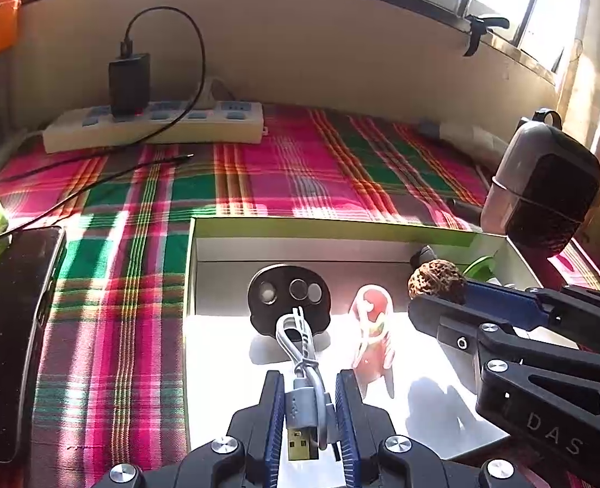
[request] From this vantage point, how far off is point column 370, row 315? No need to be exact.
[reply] roughly 178 millimetres
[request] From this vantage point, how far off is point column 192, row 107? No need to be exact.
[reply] roughly 316 millimetres
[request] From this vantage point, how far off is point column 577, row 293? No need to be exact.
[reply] roughly 129 millimetres
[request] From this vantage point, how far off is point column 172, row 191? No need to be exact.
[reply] roughly 261 millimetres
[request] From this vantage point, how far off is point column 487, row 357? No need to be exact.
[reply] roughly 99 millimetres
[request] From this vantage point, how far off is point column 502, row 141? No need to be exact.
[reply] roughly 434 millimetres
